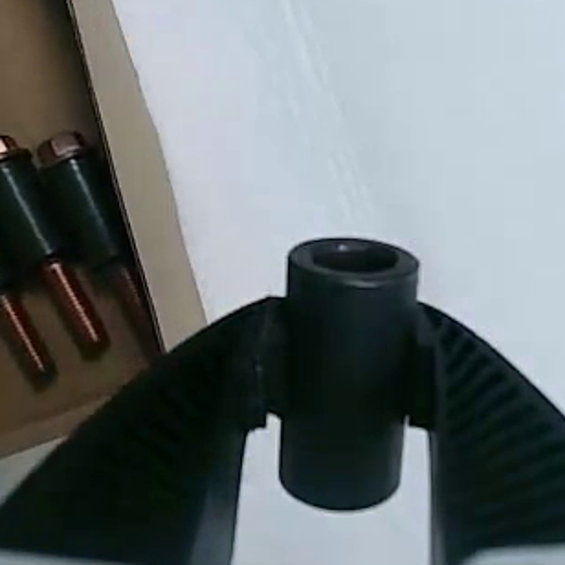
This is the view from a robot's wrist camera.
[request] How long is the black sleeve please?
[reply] roughly 0.044 m
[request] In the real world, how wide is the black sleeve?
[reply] roughly 0.021 m
